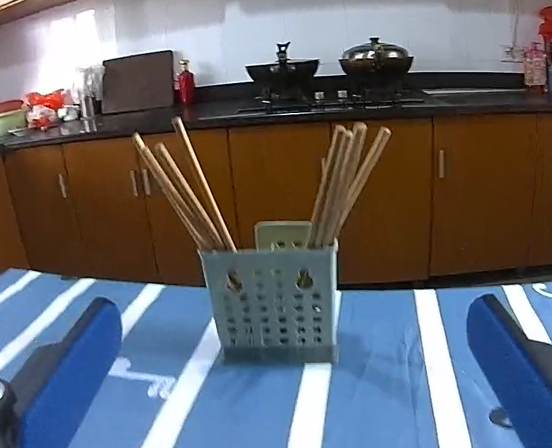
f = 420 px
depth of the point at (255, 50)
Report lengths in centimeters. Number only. 193.6
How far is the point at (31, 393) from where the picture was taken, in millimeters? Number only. 73
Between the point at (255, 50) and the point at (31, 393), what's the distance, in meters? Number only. 2.065
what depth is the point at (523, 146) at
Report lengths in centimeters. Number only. 140.0
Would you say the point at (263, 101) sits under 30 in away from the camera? Nope
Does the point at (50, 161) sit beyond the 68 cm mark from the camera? Yep
